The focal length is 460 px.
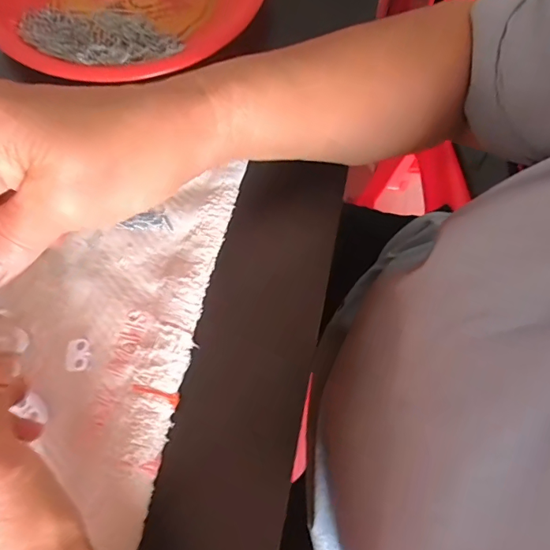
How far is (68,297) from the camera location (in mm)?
281

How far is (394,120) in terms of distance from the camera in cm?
26.9

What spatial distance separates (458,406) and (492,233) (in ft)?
0.309

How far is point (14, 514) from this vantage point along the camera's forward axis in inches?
6.14

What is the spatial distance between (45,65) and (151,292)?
19.1 centimetres

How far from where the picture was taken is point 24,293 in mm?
279

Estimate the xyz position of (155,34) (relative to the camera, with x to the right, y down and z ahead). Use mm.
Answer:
(-94, -191, 355)

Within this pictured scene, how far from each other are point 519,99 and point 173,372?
0.797 feet

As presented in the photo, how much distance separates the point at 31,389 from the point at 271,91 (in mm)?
206

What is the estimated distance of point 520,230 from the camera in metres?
0.223

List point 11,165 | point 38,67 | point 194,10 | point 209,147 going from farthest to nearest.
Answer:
point 194,10, point 38,67, point 209,147, point 11,165

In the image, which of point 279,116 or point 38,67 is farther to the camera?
point 38,67

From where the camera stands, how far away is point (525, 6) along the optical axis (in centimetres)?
24.4

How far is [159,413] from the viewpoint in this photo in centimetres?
25.2

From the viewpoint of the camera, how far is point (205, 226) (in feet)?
0.960

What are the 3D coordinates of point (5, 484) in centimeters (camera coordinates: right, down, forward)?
(-8.7, 6.8, 15.6)

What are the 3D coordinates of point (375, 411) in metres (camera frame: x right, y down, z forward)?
(0.063, 0.085, 0.291)

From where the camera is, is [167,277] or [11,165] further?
[167,277]

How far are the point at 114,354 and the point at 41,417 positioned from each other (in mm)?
48

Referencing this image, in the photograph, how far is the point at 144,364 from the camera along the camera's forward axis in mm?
261

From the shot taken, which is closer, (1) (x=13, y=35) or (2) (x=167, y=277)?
(2) (x=167, y=277)

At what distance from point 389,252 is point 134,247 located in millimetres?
263

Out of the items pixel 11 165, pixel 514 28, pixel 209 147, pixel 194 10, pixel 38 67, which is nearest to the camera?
pixel 11 165
